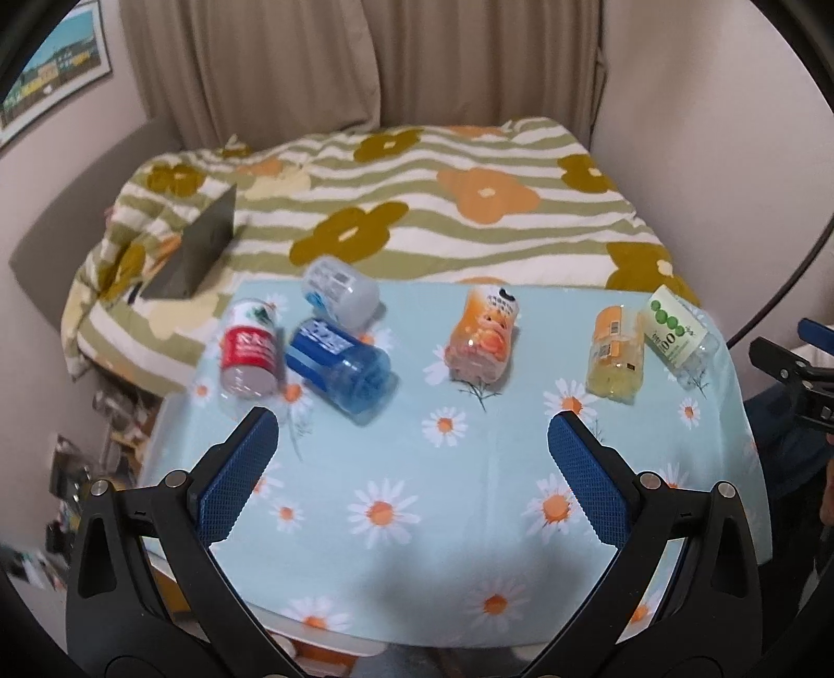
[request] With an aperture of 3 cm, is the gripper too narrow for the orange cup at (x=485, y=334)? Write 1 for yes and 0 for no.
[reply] 1
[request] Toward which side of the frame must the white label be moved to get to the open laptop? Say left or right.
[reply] left
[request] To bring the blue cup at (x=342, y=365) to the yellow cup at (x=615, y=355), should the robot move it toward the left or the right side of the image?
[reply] right
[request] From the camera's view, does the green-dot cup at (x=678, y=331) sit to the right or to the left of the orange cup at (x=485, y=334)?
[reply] right
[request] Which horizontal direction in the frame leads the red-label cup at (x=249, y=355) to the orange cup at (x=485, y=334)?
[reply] right
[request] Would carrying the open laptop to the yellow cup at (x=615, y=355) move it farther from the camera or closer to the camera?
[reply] closer
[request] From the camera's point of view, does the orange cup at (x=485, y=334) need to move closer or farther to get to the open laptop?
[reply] farther
